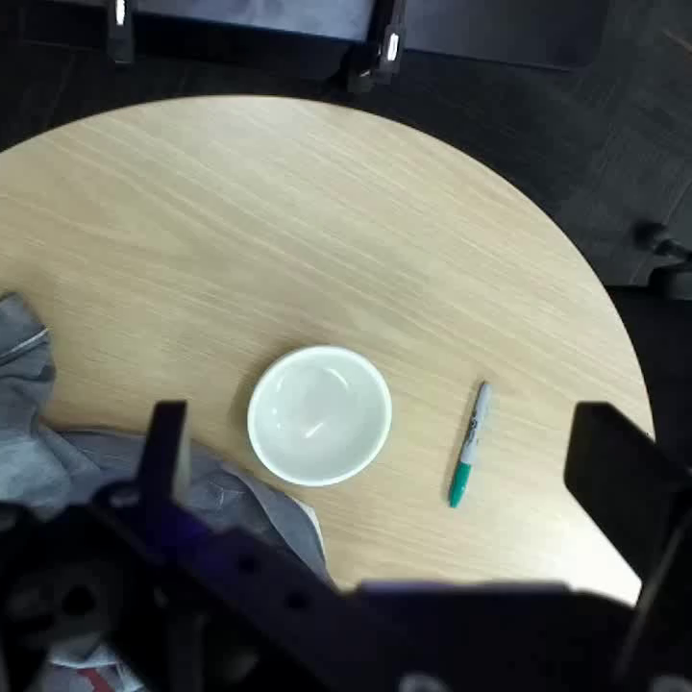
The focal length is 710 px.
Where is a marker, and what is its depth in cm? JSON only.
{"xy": [466, 459], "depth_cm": 70.6}
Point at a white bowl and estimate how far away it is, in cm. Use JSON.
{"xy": [321, 400], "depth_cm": 67.2}
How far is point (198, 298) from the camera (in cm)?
64.3
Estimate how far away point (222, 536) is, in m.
0.098
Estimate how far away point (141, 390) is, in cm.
65.8
